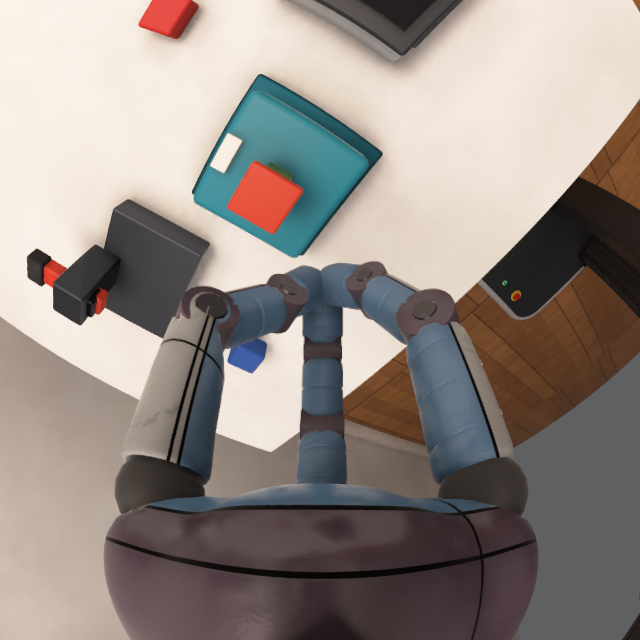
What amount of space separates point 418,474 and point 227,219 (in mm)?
2326

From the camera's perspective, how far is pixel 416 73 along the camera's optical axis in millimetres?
247

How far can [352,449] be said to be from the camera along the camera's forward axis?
1852 mm

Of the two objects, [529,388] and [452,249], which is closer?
[452,249]

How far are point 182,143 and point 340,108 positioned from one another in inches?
7.47

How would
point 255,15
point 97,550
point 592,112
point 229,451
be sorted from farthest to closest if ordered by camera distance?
point 229,451
point 97,550
point 592,112
point 255,15

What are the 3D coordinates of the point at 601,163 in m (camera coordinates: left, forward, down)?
(-1.289, 0.831, -0.716)

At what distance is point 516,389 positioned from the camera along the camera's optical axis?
182.2cm

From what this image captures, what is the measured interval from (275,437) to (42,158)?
2.467ft

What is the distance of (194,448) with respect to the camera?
0.172 ft

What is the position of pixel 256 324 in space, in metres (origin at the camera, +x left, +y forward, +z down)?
(0.020, 0.092, 0.001)

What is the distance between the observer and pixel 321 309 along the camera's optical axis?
0.128 m

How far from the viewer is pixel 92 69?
212 millimetres

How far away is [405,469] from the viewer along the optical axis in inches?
78.58

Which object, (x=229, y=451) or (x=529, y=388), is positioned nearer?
(x=229, y=451)

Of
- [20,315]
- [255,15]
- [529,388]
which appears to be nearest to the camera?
[255,15]

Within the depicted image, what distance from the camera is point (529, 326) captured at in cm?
144.7

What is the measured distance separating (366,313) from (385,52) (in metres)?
0.286

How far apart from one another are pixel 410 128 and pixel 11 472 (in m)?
1.559

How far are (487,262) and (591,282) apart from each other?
155.4 centimetres

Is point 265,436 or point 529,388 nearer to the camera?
point 265,436

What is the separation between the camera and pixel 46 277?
10.81 inches

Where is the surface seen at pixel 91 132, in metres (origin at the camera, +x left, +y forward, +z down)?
(0.303, 0.268, -0.248)
